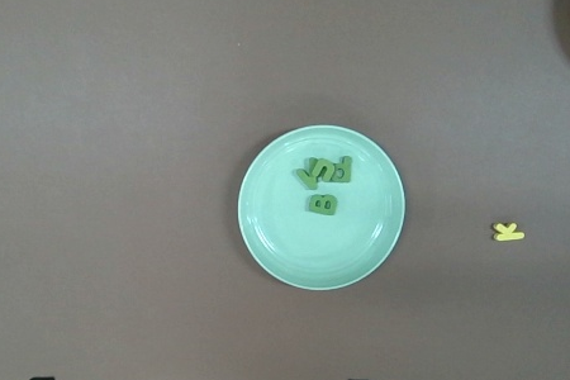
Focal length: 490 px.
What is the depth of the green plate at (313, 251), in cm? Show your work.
Physical size ≈ 20.0 cm
Opposite edges: (238, 207), (404, 207)
Size in the image = 404 - 238 = 166 px
Distance = focal length × physical size / size in the image = 490 × 20.0 / 166 = 59.0 cm
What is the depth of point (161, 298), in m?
0.641
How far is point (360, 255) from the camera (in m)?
0.611
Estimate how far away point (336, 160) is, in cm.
60.0
